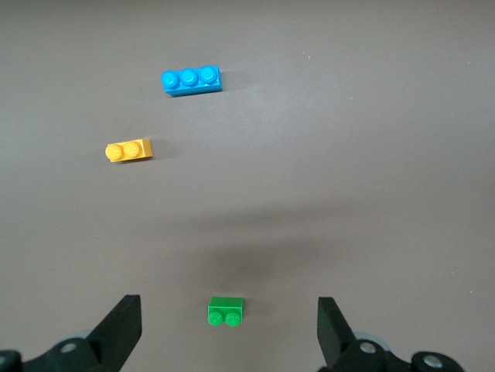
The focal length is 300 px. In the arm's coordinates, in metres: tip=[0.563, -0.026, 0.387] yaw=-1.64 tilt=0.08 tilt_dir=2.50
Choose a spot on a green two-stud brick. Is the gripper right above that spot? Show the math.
Green two-stud brick: at (224, 309)
Where the gripper would land: (253, 190)
Offset right in the picture ≈ -0.055 m
Offset up in the picture ≈ -0.210 m
Picture right, in the arm's axes = (cos(yaw), sin(yaw)) = (cos(-1.64), sin(-1.64)) = (-0.069, -0.998)
Picture up, in the arm's axes = (-sin(yaw), cos(yaw)) = (0.998, -0.069)
Move = offset right × picture right + offset up × picture up = -0.055 × (-0.069, -0.998) + (-0.210) × (0.998, -0.069) = (-0.206, 0.069) m
Goal = tip + move = (0.563, -0.026) + (-0.206, 0.069) = (0.357, 0.043) m
Distance to move = √((-0.206)² + 0.069²) = 0.217 m
Lined up (within 0.02 m)? 0.217 ≥ 0.02, so no
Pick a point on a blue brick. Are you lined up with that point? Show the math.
Blue brick: at (189, 80)
Where the gripper would land: (253, 190)
Offset right in the picture ≈ -0.097 m
Offset up in the picture ≈ 0.187 m
Picture right, in the arm's axes = (cos(yaw), sin(yaw)) = (cos(-1.64), sin(-1.64)) = (-0.069, -0.998)
Picture up, in the arm's axes = (-sin(yaw), cos(yaw)) = (0.998, -0.069)
Move = offset right × picture right + offset up × picture up = -0.097 × (-0.069, -0.998) + 0.187 × (0.998, -0.069) = (0.193, 0.084) m
Goal = tip + move = (0.563, -0.026) + (0.193, 0.084) = (0.756, 0.058) m
Distance to move = √(0.193² + 0.084²) = 0.210 m
Lined up (within 0.02 m)? 0.210 ≥ 0.02, so no
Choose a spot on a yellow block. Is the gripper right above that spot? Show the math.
Yellow block: at (136, 149)
Where the gripper would land: (253, 190)
Offset right in the picture ≈ -0.192 m
Offset up in the picture ≈ 0.080 m
Picture right, in the arm's axes = (cos(yaw), sin(yaw)) = (cos(-1.64), sin(-1.64)) = (-0.069, -0.998)
Picture up, in the arm's axes = (-sin(yaw), cos(yaw)) = (0.998, -0.069)
Move = offset right × picture right + offset up × picture up = -0.192 × (-0.069, -0.998) + 0.080 × (0.998, -0.069) = (0.093, 0.186) m
Goal = tip + move = (0.563, -0.026) + (0.093, 0.186) = (0.656, 0.160) m
Distance to move = √(0.093² + 0.186²) = 0.208 m
Lined up (within 0.02 m)? 0.208 ≥ 0.02, so no
